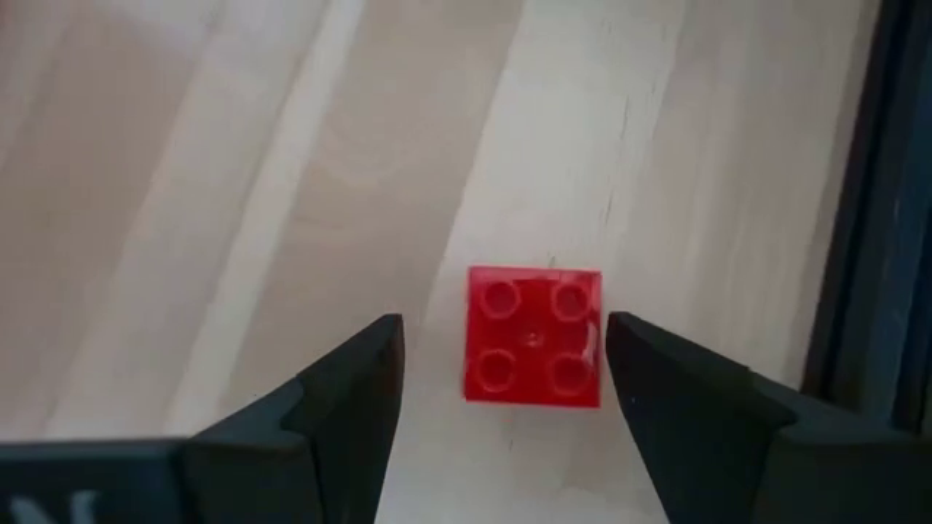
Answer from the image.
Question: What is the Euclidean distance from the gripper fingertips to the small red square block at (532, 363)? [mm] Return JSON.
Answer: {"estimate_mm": 7}

